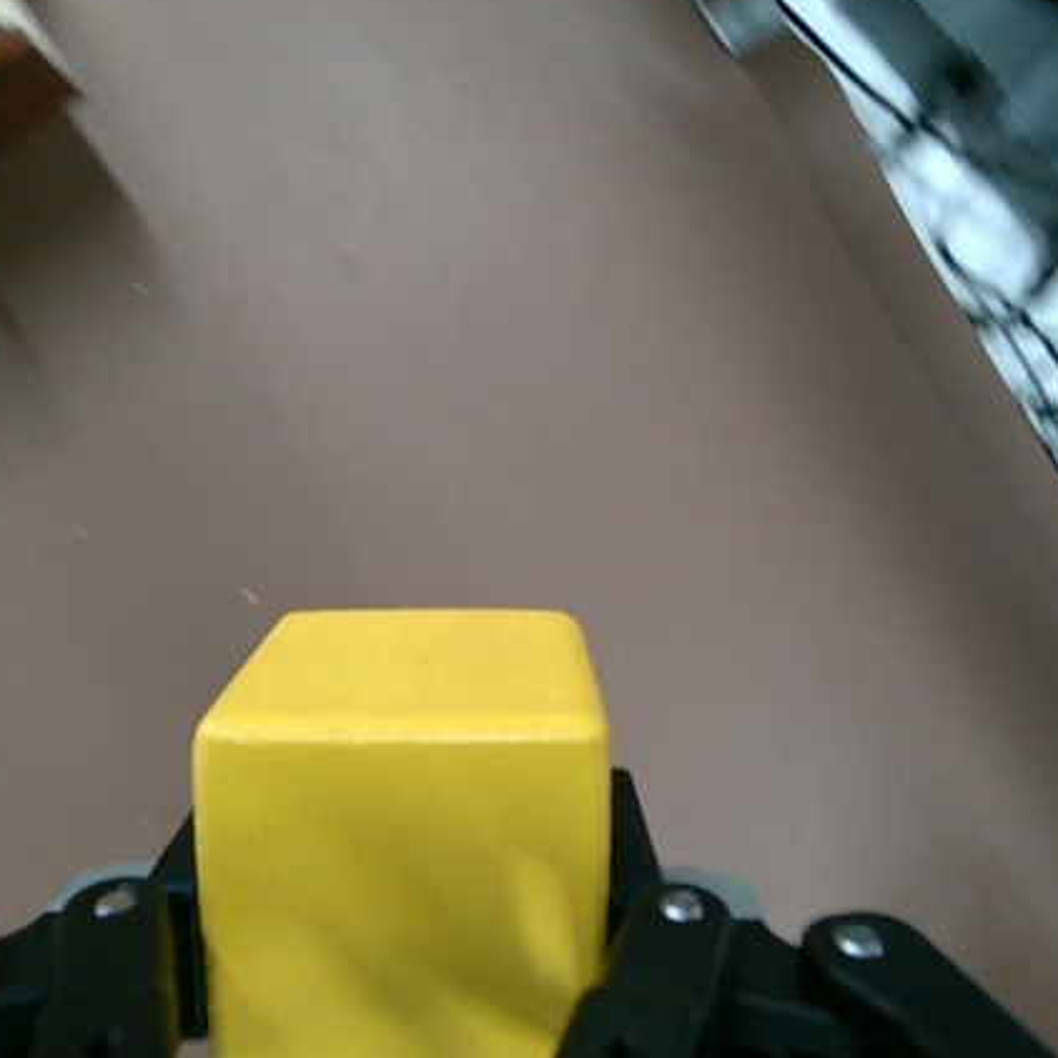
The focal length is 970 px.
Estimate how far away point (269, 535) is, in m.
0.565
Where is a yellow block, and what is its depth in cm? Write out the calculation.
Location: (402, 783)
Endpoints: (196, 838), (607, 838)
Size in the image = 607 - 196 = 411 px
Real size ≈ 5.0 cm
Distance from the camera = focal length × real size / size in the image = 970 × 5.0 / 411 = 11.8 cm
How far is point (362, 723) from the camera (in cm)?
11.8
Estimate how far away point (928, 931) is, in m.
0.604
